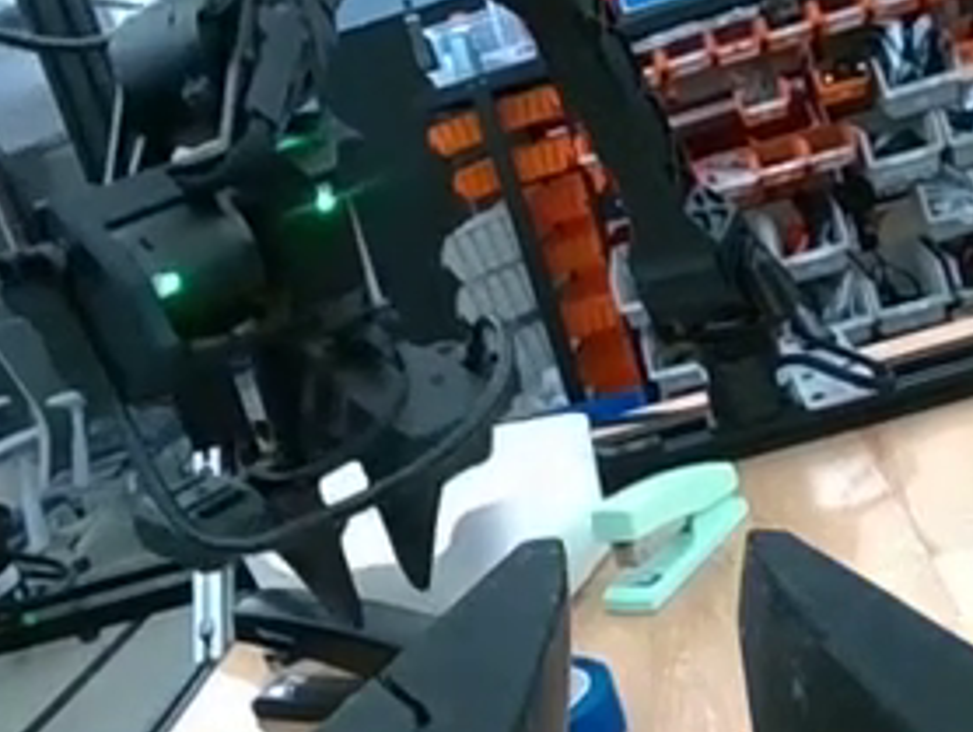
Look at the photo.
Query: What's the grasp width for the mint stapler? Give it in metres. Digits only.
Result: 0.058
